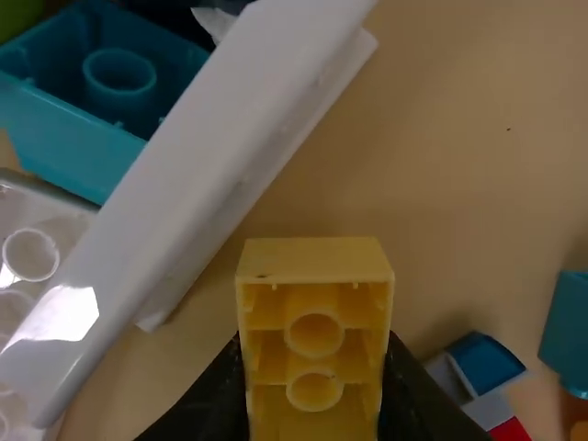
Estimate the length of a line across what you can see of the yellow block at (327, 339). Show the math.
Physical size ~ 3.2 cm
Endpoints: (240, 339), (388, 339)
Apparent size = 388 - 240 = 148 px
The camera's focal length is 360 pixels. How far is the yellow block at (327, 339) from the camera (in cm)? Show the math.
Depth = focal length * physical size / apparent size = 360 * 3.2 / 148 = 7.8 cm
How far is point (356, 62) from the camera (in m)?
0.089
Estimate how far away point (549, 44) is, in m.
0.095
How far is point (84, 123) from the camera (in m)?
0.072
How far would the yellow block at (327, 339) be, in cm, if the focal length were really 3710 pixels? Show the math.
Depth = focal length * physical size / apparent size = 3710 * 3.2 / 148 = 80.2 cm
